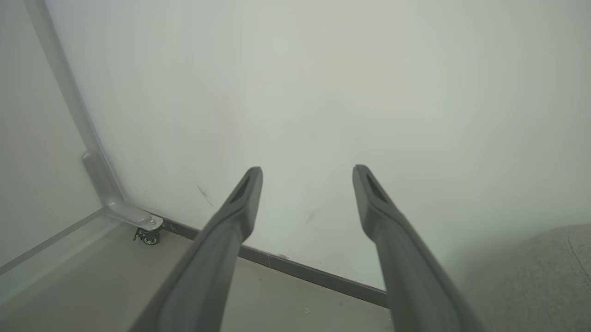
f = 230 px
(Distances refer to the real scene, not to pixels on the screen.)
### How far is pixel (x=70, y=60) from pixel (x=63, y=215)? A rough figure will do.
roughly 0.38 m

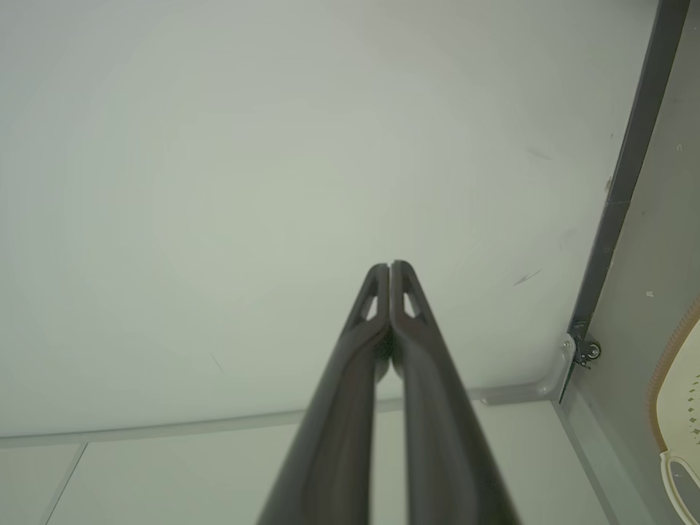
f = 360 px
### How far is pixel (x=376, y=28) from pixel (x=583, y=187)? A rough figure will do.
roughly 0.42 m

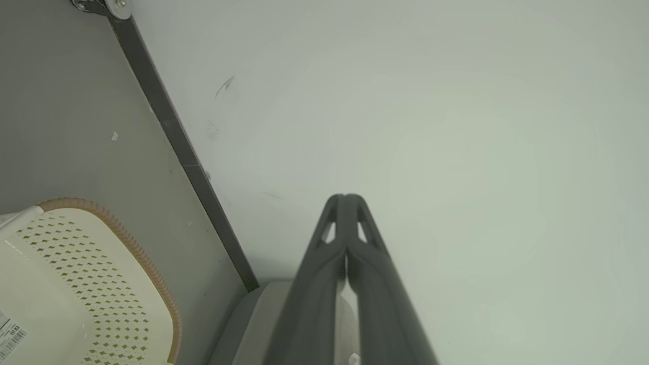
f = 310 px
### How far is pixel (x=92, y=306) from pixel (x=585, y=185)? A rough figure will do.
roughly 0.79 m

